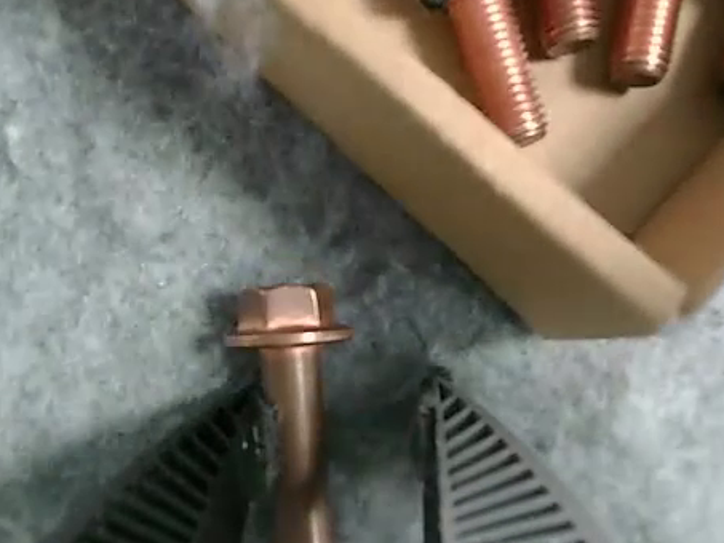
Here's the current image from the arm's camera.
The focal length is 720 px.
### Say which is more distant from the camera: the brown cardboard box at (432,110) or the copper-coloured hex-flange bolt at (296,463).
the copper-coloured hex-flange bolt

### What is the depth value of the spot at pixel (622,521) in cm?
11.9 centimeters

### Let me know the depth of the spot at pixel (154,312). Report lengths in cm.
11.8 centimeters

